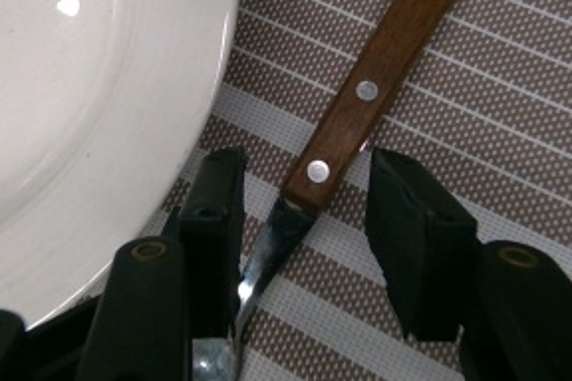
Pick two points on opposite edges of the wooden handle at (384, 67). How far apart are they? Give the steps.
Physical size ≈ 1.4 cm
Edge pixels: (362, 54), (403, 79)
Apparent size = sqrt((403 - 362)^2 + (79 - 54)^2) = 48 px
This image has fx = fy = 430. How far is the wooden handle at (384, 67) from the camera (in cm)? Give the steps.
Distance = focal length * physical size / apparent size = 430 * 1.4 / 48 = 12.5 cm
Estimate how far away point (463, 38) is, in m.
0.14
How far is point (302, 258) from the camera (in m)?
0.13
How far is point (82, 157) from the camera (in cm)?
11.4
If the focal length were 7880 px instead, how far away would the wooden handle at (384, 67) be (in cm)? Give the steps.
Distance = focal length * physical size / apparent size = 7880 * 1.4 / 48 = 229.8 cm
